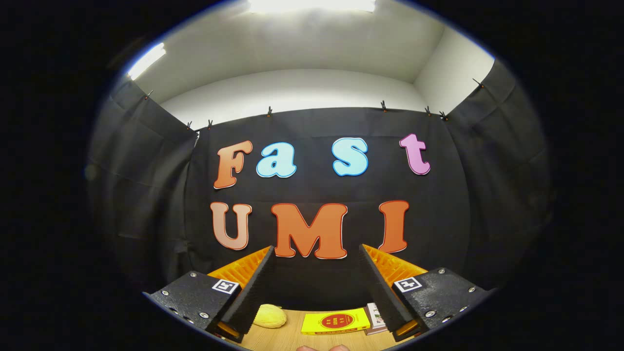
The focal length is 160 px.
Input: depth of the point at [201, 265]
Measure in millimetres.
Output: 704 mm
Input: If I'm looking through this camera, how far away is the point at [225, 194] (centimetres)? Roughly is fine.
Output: 84 cm
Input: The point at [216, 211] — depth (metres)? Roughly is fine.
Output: 0.80 m
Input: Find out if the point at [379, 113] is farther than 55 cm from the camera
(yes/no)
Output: yes
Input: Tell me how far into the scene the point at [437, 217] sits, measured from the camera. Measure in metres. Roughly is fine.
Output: 0.67 m
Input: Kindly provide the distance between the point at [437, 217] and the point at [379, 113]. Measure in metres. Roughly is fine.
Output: 0.81 m
